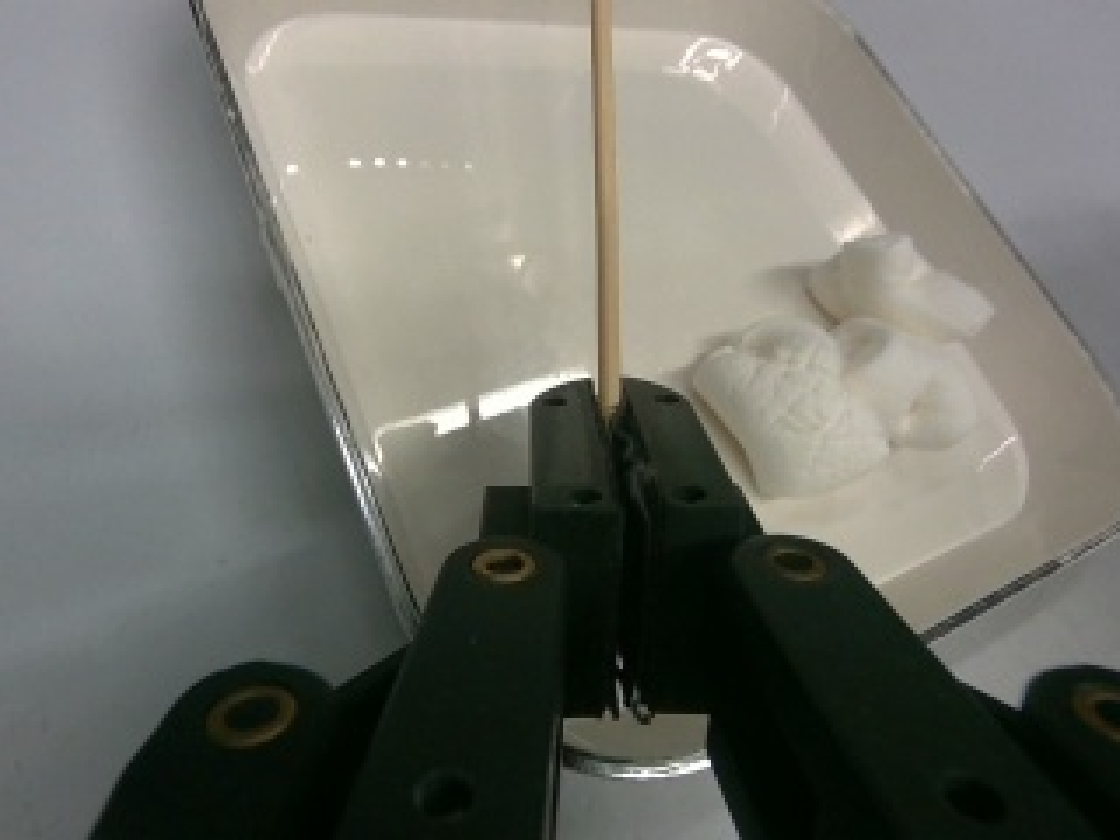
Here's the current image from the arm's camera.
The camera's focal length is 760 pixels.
**Question:** If the white marshmallow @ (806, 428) were pushed to the right in the image, would it end up nearer the photo's centre?
**Answer:** no

**Question:** If the white marshmallow were pushed a little toward the left edge of the frame, would it get farther from the centre?
**Answer:** no

